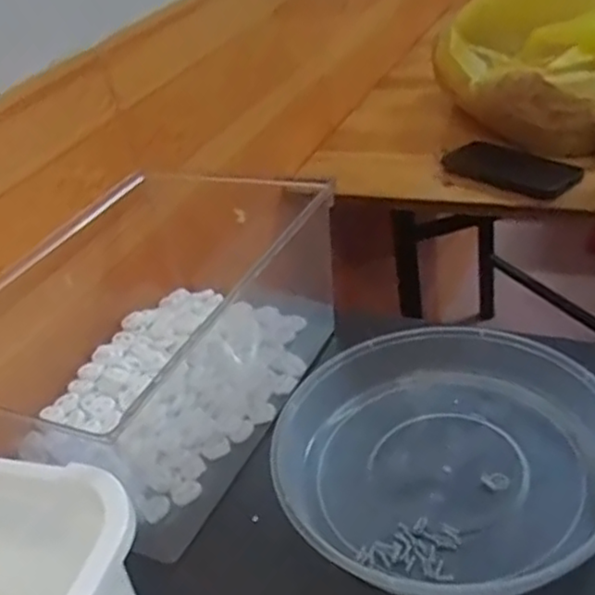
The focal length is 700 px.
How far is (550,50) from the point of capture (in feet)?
3.089

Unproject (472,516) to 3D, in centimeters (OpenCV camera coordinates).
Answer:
(11.6, 14.5, 45.5)

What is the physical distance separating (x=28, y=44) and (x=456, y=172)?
1.462 meters

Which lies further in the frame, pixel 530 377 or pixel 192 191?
pixel 192 191

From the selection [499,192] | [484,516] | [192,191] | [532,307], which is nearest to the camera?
[484,516]

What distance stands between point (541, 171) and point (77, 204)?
23.00 inches

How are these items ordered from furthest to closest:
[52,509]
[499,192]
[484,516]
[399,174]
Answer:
[399,174] > [499,192] > [484,516] > [52,509]

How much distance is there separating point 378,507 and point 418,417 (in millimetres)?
93

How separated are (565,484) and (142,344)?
0.366 metres

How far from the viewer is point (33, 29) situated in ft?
6.245

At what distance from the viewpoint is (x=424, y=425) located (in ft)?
1.743

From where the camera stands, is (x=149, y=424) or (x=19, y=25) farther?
(x=19, y=25)

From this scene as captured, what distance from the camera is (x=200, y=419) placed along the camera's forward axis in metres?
0.558

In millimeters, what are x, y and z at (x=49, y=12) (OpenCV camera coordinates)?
(-659, -757, 1883)

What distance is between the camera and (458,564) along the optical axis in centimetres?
42.7

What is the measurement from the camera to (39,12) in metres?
1.881

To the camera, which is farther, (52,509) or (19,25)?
(19,25)

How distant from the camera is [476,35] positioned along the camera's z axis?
105.6 centimetres

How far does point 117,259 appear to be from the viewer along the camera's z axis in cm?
67.3

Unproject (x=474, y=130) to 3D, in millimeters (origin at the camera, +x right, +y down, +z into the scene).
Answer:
(266, -250, 1056)

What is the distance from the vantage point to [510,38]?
104.2 centimetres

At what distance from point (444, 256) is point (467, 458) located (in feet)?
4.349

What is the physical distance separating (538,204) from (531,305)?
103.9cm
